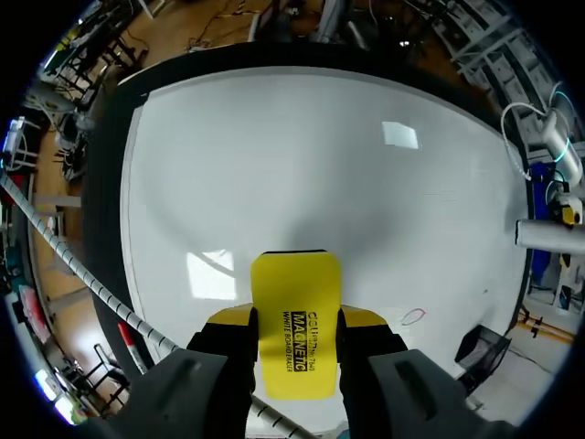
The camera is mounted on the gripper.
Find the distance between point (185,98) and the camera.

163 mm

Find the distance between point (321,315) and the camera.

91 mm

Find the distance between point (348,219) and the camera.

183 mm

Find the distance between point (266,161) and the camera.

175 mm

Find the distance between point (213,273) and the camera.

172 mm

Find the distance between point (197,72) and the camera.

164 mm

